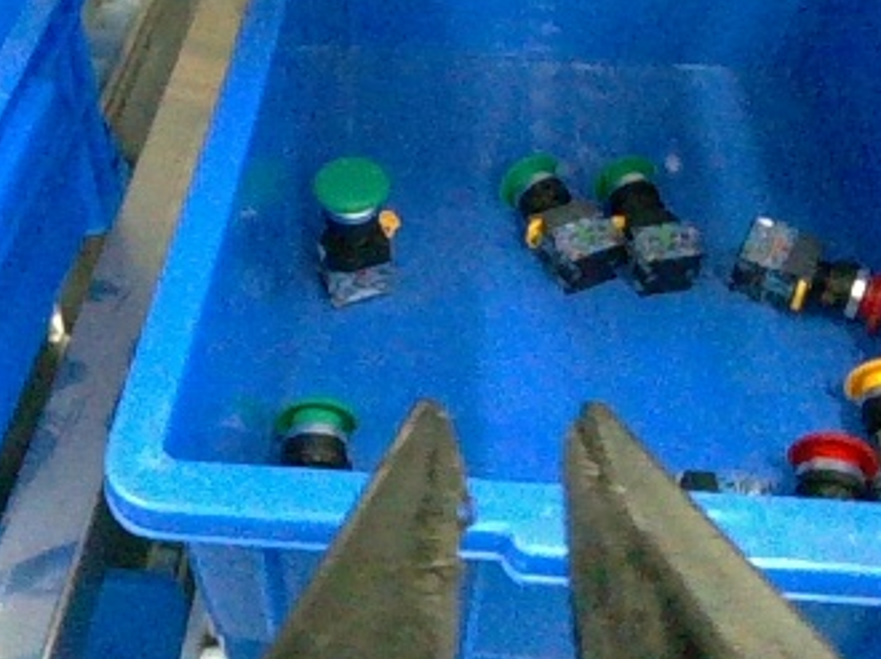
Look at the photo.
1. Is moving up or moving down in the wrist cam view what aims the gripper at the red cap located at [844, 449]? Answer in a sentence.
Go down.
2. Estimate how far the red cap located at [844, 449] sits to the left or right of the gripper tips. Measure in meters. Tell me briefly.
0.183 m to the right or so.
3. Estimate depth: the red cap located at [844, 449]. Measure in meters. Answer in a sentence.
The depth is 0.460 m.
